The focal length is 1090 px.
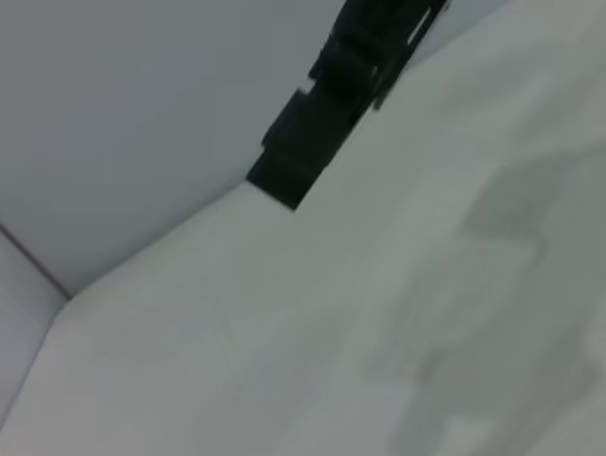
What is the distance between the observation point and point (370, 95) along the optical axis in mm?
279

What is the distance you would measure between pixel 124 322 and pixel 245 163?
14.7 cm

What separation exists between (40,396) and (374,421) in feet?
1.023

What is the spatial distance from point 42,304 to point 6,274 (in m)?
0.033

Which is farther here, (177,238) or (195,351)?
(177,238)

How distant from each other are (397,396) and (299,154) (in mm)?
153

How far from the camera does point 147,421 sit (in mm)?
529

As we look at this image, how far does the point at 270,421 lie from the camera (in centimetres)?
45.1

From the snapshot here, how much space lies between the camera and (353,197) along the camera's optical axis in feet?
1.944

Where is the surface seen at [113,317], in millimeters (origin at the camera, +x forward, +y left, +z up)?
(686, 119, -56)

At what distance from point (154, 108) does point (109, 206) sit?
0.259 ft

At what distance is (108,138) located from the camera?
734mm

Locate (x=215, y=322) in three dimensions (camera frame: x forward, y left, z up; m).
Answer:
(0.574, 0.046, -0.050)

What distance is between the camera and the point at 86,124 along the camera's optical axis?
28.74 inches

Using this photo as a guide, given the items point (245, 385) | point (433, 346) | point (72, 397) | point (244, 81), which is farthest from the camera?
point (244, 81)

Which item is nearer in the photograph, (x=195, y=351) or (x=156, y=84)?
(x=195, y=351)

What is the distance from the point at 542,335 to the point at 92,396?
0.307m

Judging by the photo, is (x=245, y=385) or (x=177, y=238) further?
(x=177, y=238)

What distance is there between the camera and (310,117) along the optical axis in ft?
0.918

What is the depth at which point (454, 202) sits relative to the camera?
50.7cm

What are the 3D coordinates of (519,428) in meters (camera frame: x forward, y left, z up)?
(0.344, -0.069, -0.064)

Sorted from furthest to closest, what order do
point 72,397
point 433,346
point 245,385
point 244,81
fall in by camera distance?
point 244,81 > point 72,397 > point 245,385 > point 433,346

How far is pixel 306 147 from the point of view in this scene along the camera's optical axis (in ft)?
0.920
